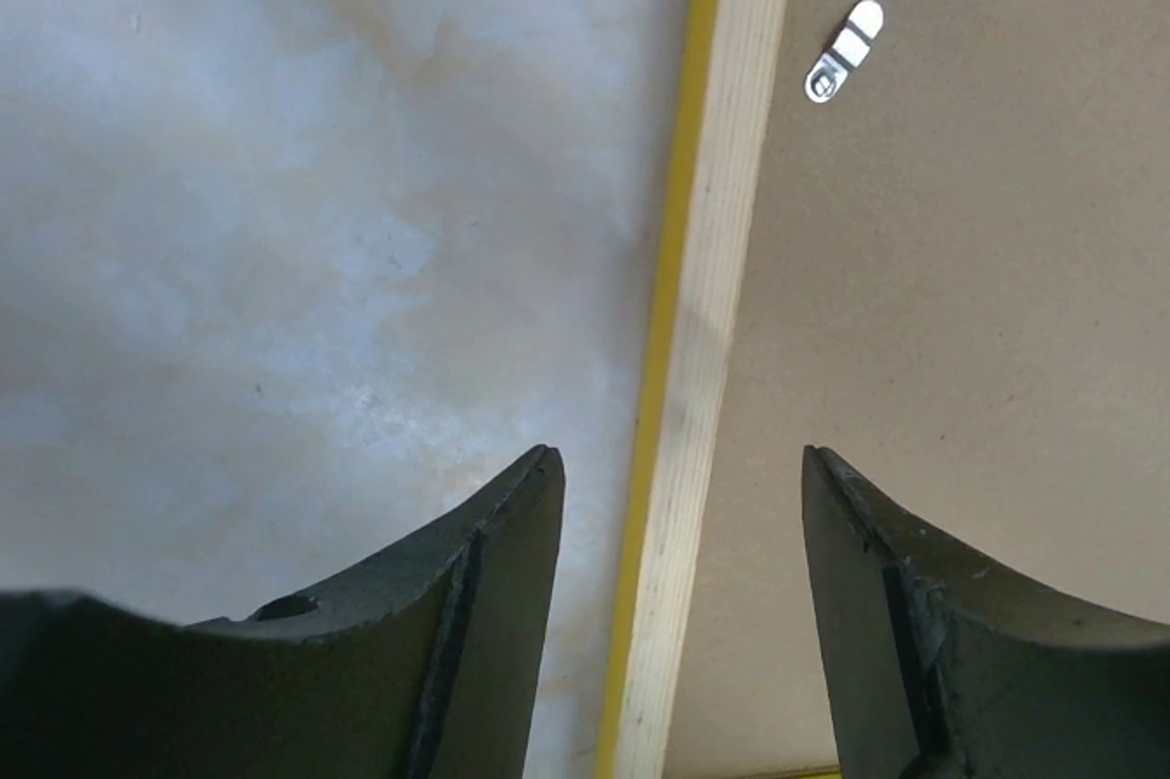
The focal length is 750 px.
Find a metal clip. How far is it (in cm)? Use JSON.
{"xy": [849, 49], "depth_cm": 17.1}
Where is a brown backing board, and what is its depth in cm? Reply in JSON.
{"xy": [1075, 285], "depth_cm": 20.8}
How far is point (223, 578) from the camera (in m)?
0.180
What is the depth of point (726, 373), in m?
0.188
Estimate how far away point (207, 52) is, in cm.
14.3
